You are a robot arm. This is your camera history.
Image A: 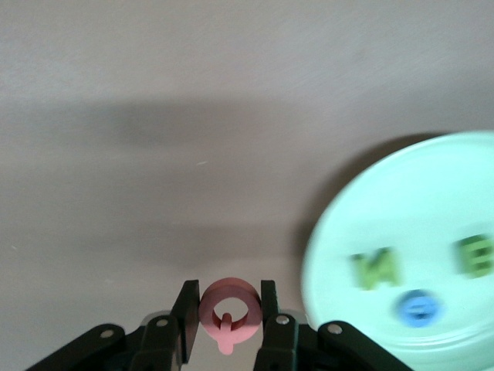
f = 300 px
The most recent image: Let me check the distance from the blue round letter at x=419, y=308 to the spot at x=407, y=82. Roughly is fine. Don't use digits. Seventeen centimetres.
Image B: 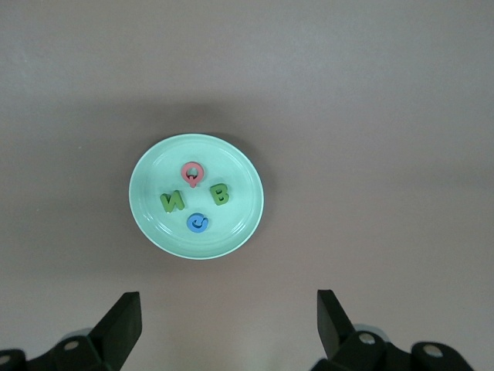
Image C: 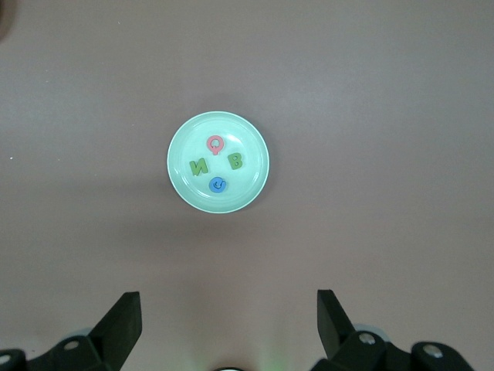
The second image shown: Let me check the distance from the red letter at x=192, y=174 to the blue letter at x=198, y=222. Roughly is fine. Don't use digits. Eight centimetres.
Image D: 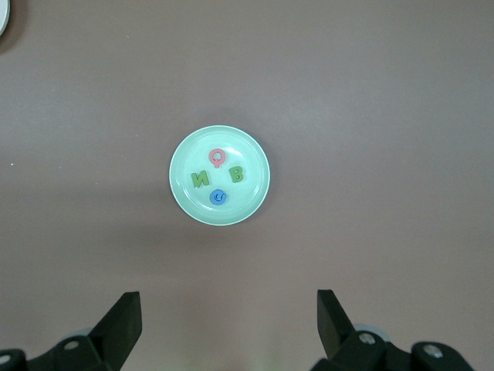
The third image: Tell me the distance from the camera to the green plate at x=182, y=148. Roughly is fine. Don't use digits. Fifty-nine centimetres.
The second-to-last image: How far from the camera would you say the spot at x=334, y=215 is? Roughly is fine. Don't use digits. Sixty-one centimetres.
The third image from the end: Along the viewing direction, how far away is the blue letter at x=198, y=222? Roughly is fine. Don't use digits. Forty-seven centimetres.
